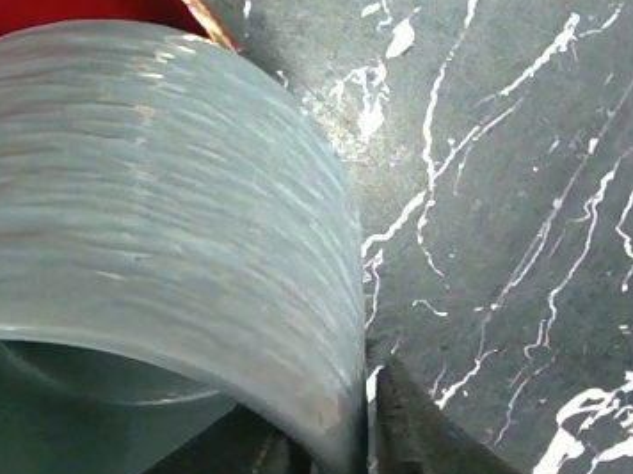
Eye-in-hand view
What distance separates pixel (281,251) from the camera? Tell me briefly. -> Looks like 12.6 cm.
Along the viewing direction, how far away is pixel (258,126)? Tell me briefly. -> 14.6 cm or so.
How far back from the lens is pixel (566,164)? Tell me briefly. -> 22.3 cm.
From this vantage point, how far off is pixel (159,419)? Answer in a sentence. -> That's 17.9 cm.
